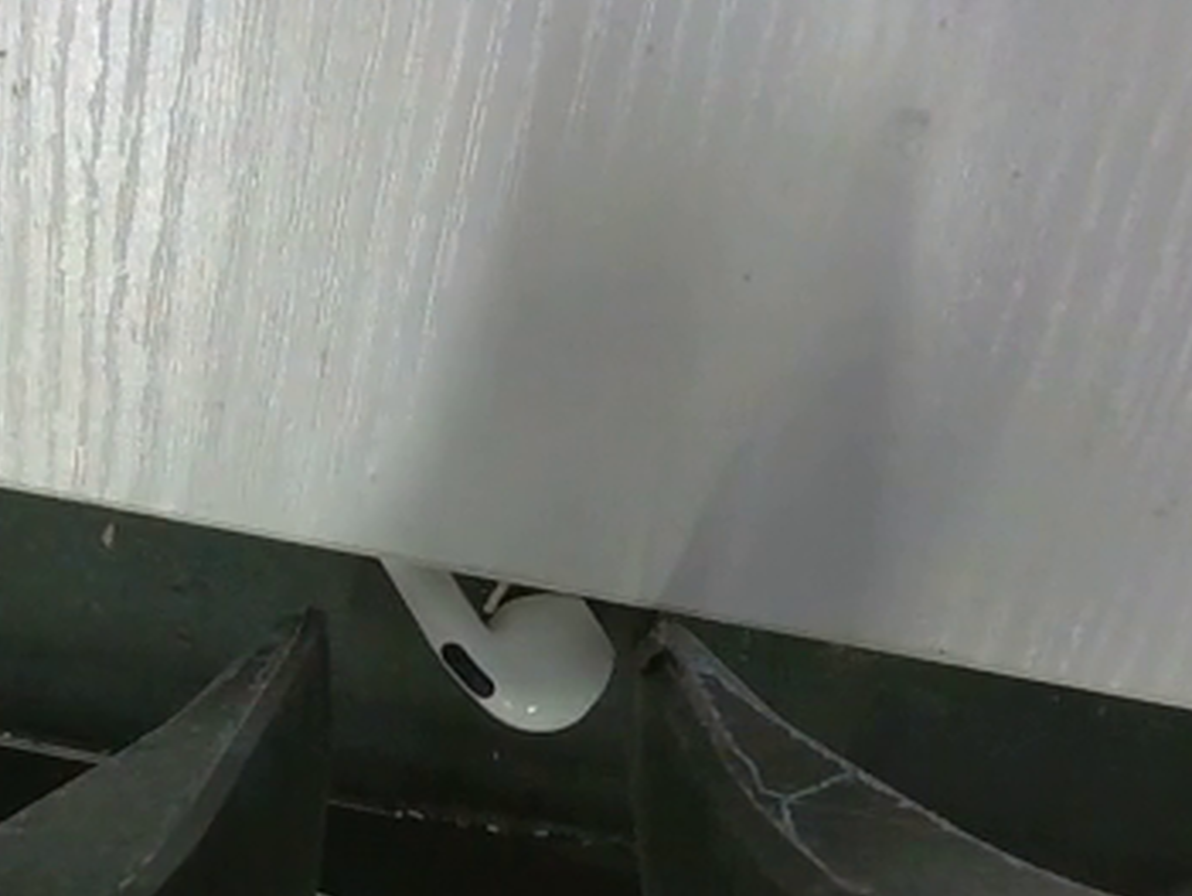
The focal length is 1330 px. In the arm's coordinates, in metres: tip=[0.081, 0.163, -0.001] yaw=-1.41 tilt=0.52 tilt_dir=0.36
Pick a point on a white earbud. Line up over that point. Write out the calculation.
White earbud: pixel (536, 659)
Where the gripper would land: (478, 637)
Gap right in the image ≈ 0.007 m
Gap up in the image ≈ -0.003 m
Image right, in the arm's axes = (cos(yaw), sin(yaw)) = (cos(-1.41), sin(-1.41)) = (0.160, -0.987)
Image up, in the arm's axes = (-sin(yaw), cos(yaw)) = (0.987, 0.160)
Move = gap right · image right + gap up · image up = 0.007 · (0.160, -0.987) + (-0.003) · (0.987, 0.160) = (-0.002, -0.007) m
New position = tip + move = (0.081, 0.163) + (-0.002, -0.007) = (0.079, 0.156) m
Length of the move = √((-0.002)² + (-0.007)²) = 0.007 m
Already lined up (within 0.02 m)? 0.007 < 0.02, so yes
